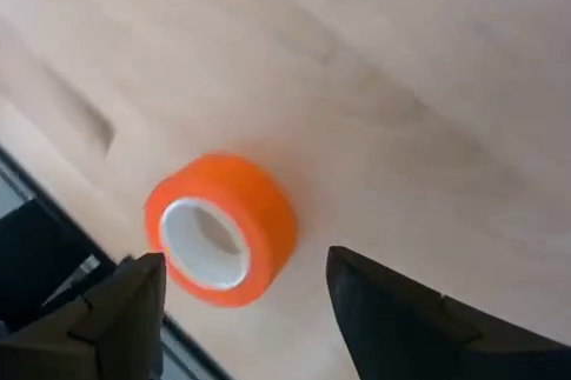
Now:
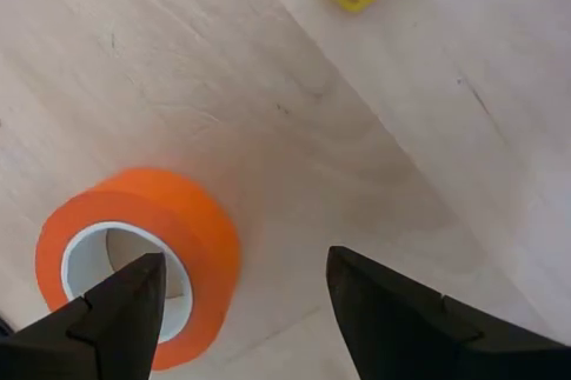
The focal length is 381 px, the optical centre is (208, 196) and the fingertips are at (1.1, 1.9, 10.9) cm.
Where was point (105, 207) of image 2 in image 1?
[183, 189]
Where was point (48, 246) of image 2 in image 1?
[150, 217]
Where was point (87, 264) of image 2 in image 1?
[181, 227]
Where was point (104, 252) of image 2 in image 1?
[192, 219]
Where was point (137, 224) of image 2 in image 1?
[205, 201]
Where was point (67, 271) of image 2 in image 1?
[165, 234]
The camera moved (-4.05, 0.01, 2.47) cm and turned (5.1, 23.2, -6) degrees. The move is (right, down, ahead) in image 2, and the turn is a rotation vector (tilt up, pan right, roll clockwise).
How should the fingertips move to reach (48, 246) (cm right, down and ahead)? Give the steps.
Same point in image 1: (150, 217)
Lens distortion: small
Without the rotation = (150, 217) rotated by (-5.1, -23.2, 6) degrees = (-34, 242)
Disparity in x = -34 - 48 = -82 px
Pixels from centre = -34 - 208 = -242 px
Depth = (focal length * move right - pixels from centre * move ahead) / disparity = (381 * (-4.05) - (-242) * 2.47) / (-82) = (-1543.05 - (-597.74)) / (-82) = -945.31 / (-82) = 11.5 cm
Right of the camera = (x - centre x) * depth / focal length = (48 - 208) * 11.5 / 381 = -4.8 cm
Down from the camera = (y - centre y) * depth / focal length = (246 - 196) * 11.5 / 381 = 1.5 cm
Offset = (right, down, depth) - fingertips = (-4.8, 1.5, 11.5) - (1.1, 1.9, 10.9) = (-5.9, -0.4, 0.6) cm
Between the fingers? no
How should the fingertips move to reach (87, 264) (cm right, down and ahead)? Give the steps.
Same point in image 1: (181, 227)
Lens distortion: small
Without the rotation = (181, 227) rotated by (-5.1, -23.2, 6) degrees = (5, 256)
Disparity in x = 5 - 87 = -82 px
Pixels from centre = 5 - 208 = -203 px
Depth = (focal length * move right - pixels from centre * move ahead) / disparity = (381 * (-4.05) - (-203) * 2.47) / (-82) = (-1543.05 - (-501.41)) / (-82) = -1041.64 / (-82) = 12.7 cm
Right of the camera = (x - centre x) * depth / focal length = (87 - 208) * 12.7 / 381 = -4.0 cm
Down from the camera = (y - centre y) * depth / focal length = (264 - 196) * 12.7 / 381 = 2.3 cm
Offset = (right, down, depth) - fingertips = (-4.0, 2.3, 12.7) - (1.1, 1.9, 10.9) = (-5.1, 0.4, 1.8) cm
Between the fingers? no
